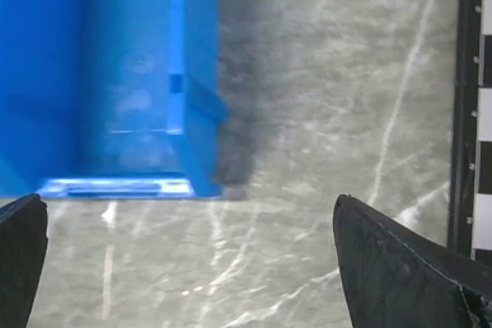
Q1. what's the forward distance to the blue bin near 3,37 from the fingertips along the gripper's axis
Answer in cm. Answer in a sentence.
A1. To be level with the blue bin near 3,37, the gripper must still advance 19.7 cm.

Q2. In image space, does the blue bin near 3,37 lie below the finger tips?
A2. No.

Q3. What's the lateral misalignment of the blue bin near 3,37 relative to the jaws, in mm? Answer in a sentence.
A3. The arm's lateral step to align the jaws with the blue bin near 3,37 is 139 mm left.

